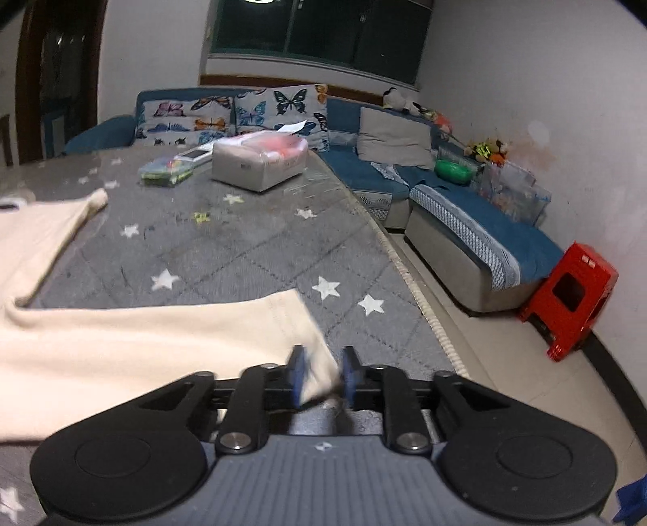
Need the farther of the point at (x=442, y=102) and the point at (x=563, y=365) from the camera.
point at (x=442, y=102)
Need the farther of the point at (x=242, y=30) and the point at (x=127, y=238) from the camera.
point at (x=242, y=30)
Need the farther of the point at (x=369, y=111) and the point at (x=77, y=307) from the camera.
point at (x=369, y=111)
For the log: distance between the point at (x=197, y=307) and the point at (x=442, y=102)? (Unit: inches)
116.7
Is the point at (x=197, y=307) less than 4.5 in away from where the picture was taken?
No
